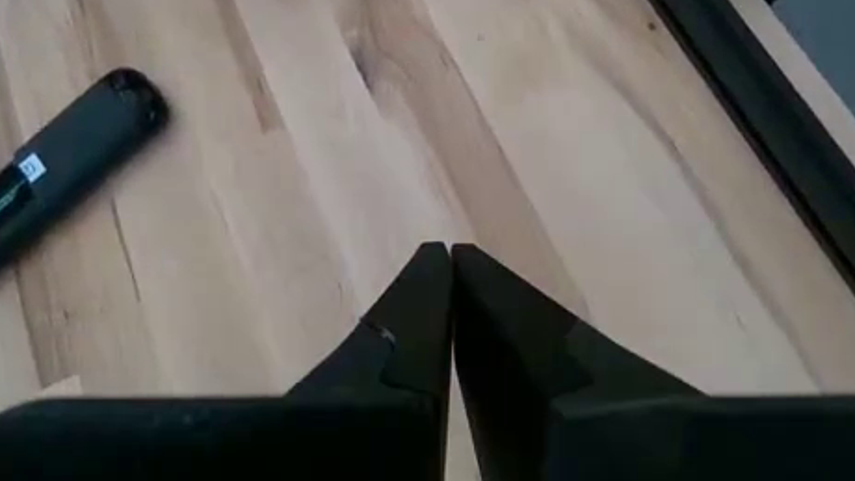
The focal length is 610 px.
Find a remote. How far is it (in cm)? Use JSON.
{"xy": [39, 186], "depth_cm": 28.7}
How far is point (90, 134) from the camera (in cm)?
29.2
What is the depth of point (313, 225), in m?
0.28
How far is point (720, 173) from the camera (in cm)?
25.7
